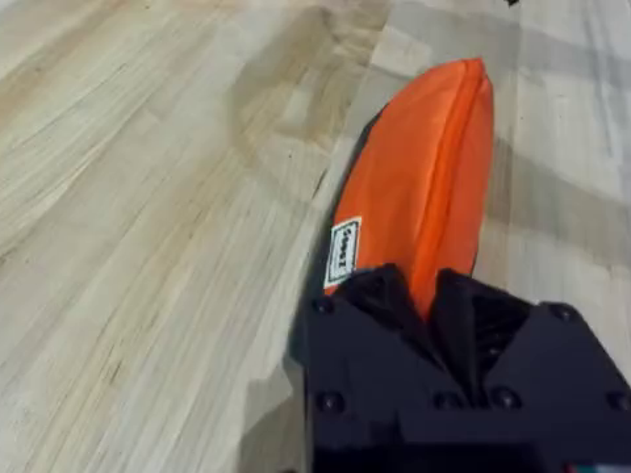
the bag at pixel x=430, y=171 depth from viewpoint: 0.21 m
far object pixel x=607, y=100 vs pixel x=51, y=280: pixel x=607, y=100
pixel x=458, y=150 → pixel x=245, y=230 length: 0.14 m
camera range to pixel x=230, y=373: 0.24 m
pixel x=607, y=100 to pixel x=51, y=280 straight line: 0.51 m
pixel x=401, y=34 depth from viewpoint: 0.47 m
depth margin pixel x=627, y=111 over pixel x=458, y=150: 0.27 m
